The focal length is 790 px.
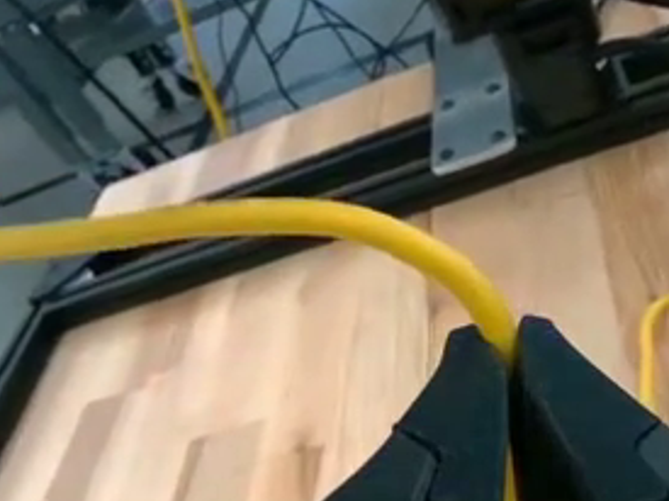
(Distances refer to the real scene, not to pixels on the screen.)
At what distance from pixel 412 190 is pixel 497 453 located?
1.269 ft

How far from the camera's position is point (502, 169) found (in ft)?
1.411

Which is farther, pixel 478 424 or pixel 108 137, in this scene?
pixel 108 137

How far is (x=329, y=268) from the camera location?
459 mm

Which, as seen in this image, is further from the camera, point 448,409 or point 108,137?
point 108,137

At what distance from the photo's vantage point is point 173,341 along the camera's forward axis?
48.4 cm

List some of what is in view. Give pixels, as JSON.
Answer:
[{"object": "yellow cord", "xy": [290, 222]}]

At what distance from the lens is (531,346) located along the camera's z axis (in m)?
0.091

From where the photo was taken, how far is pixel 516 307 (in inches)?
14.26

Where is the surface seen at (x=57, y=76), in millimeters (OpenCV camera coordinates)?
(-815, -521, 2454)

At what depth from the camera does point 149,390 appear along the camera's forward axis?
1.509 ft

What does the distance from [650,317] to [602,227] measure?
6.7cm

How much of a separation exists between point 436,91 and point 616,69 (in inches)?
4.79

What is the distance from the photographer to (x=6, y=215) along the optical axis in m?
2.980

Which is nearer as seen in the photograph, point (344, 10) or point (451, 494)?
point (451, 494)

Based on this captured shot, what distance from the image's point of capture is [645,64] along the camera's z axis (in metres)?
0.412

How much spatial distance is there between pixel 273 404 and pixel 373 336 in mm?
59

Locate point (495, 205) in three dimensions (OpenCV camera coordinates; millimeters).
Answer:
(89, -25, 426)
